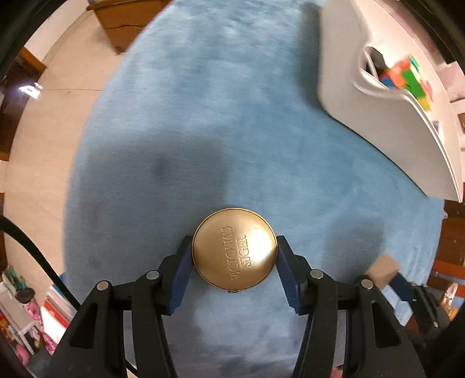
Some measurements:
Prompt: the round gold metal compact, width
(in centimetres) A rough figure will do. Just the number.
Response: 5

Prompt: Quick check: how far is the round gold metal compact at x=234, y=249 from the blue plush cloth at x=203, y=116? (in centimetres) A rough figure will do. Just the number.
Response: 10

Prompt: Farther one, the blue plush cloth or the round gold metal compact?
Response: blue plush cloth

